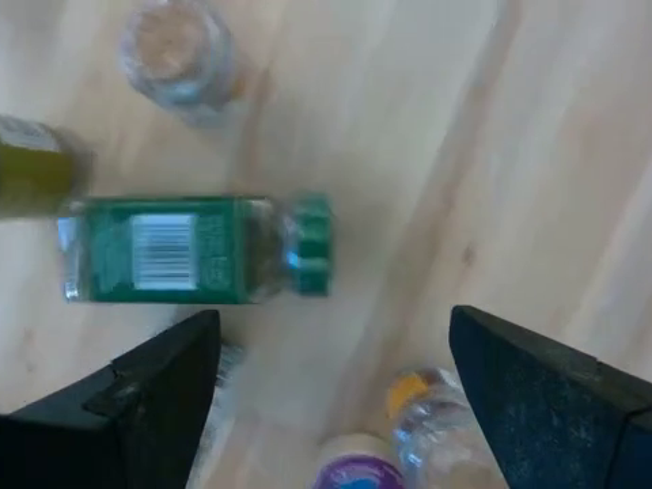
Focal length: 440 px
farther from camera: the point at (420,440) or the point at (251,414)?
The point at (251,414).
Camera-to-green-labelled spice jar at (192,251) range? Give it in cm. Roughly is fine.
~17 centimetres.
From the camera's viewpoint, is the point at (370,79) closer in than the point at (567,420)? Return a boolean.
False
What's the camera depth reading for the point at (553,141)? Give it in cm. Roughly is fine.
~20 centimetres.
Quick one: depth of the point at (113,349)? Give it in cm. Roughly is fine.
~21 centimetres.
